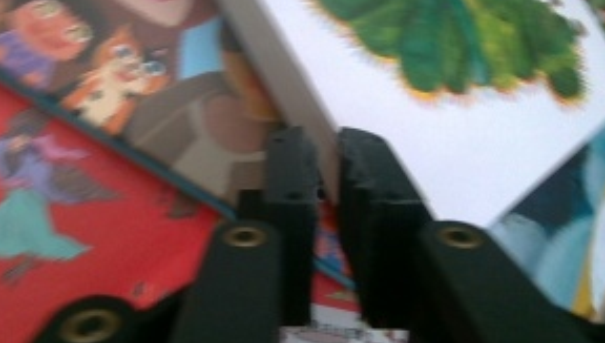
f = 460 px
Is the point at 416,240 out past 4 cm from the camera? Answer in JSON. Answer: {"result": true}
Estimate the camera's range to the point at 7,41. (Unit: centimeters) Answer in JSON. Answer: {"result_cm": 10}
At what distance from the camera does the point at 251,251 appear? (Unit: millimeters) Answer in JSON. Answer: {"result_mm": 67}
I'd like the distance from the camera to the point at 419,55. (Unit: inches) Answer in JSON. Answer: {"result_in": 5}
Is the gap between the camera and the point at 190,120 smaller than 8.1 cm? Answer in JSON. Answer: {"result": false}
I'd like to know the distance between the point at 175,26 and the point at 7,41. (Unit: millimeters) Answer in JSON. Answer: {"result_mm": 41}
